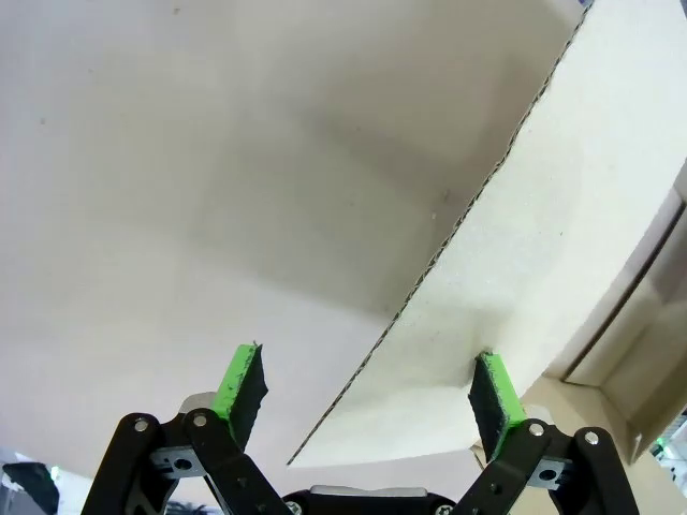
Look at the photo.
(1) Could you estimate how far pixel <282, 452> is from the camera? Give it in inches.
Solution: around 13.6in
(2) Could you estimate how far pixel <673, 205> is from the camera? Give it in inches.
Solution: around 11.6in
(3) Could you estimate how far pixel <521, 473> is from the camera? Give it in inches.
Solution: around 3.0in
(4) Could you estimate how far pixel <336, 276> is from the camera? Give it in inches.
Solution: around 10.0in
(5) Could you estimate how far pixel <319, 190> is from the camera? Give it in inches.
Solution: around 8.7in
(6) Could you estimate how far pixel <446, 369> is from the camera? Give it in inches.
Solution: around 5.3in
